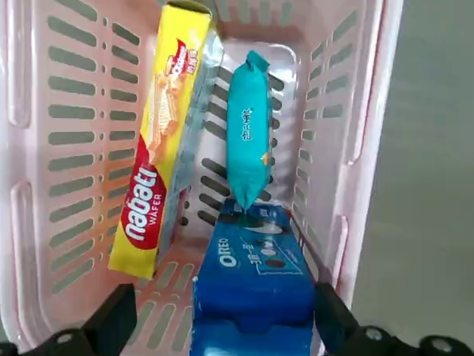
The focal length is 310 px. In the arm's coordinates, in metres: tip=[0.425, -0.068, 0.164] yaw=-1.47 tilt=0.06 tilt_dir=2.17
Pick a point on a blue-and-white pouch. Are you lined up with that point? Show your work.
Blue-and-white pouch: pixel (255, 282)
Where the gripper would land: (227, 284)
Error right in the picture ≈ 0.014 m
Error up in the picture ≈ 0.006 m
Picture right, in the arm's axes = (cos(yaw), sin(yaw)) = (cos(-1.47), sin(-1.47)) = (0.101, -0.995)
Picture up, in the arm's axes = (-sin(yaw), cos(yaw)) = (0.995, 0.101)
Move = error right × picture right + error up × picture up = 0.014 × (0.101, -0.995) + 0.006 × (0.995, 0.101) = (0.007, -0.013) m
Target = tip + move = (0.425, -0.068) + (0.007, -0.013) = (0.432, -0.081) m
Distance to move = √(0.007² + (-0.013)²) = 0.015 m
Lined up (within 0.02 m)? 0.015 < 0.02, so yes
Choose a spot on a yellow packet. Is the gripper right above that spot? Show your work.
Yellow packet: pixel (165, 171)
Where the gripper would land: (227, 284)
Error right in the picture ≈ -0.051 m
Error up in the picture ≈ 0.049 m
Picture right, in the arm's axes = (cos(yaw), sin(yaw)) = (cos(-1.47), sin(-1.47)) = (0.101, -0.995)
Picture up, in the arm's axes = (-sin(yaw), cos(yaw)) = (0.995, 0.101)
Move = error right × picture right + error up × picture up = -0.051 × (0.101, -0.995) + 0.049 × (0.995, 0.101) = (0.044, 0.056) m
Target = tip + move = (0.425, -0.068) + (0.044, 0.056) = (0.469, -0.012) m
Distance to move = √(0.044² + 0.056²) = 0.071 m
Lined up (within 0.02 m)? 0.071 ≥ 0.02, so no
